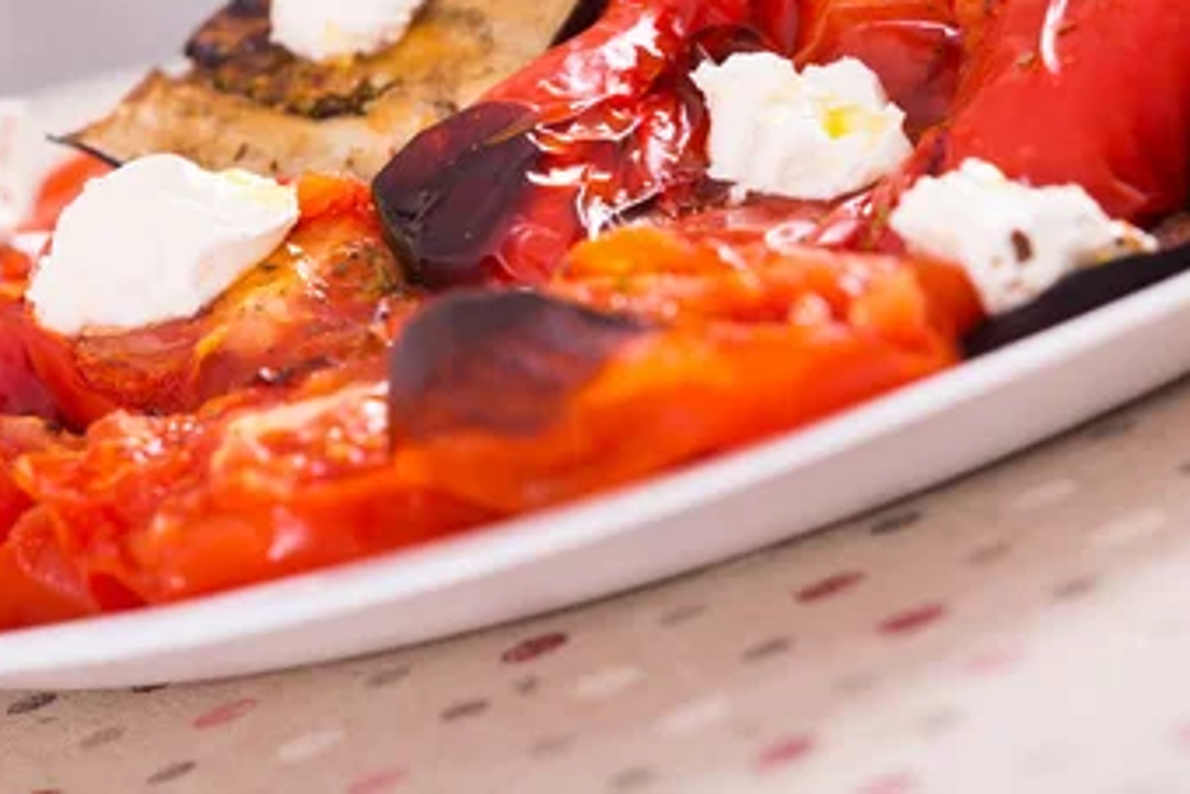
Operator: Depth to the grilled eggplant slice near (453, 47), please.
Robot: I'd estimate 48cm.
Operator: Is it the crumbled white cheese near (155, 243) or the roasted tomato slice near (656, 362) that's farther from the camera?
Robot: Probably the crumbled white cheese.
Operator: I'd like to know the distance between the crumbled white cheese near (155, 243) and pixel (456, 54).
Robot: Just about 7cm.
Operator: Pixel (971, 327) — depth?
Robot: It's roughly 37cm from the lens.
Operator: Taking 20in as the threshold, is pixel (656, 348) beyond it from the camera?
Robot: no
